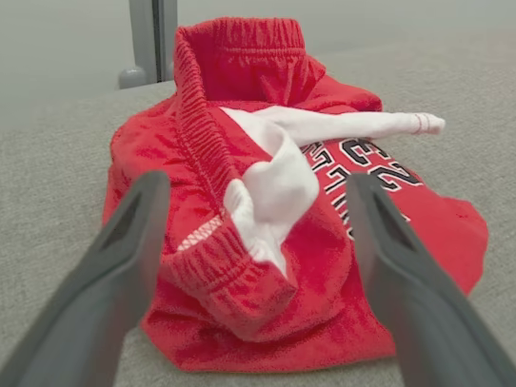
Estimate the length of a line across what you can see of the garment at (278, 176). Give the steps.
Real size ≈ 14.9 cm
Edges: (220, 19), (346, 362)
Apparent size = sqrt((346 - 220)^2 + (362 - 19)^2) = 365 px
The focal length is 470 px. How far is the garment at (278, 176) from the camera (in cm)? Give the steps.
Depth = focal length * real size / apparent size = 470 * 14.9 / 365 = 19.2 cm
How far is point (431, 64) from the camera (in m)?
0.436
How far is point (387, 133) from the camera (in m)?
0.216
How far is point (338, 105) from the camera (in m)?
0.231
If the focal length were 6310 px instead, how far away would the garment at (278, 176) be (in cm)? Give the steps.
Depth = focal length * real size / apparent size = 6310 * 14.9 / 365 = 257.6 cm
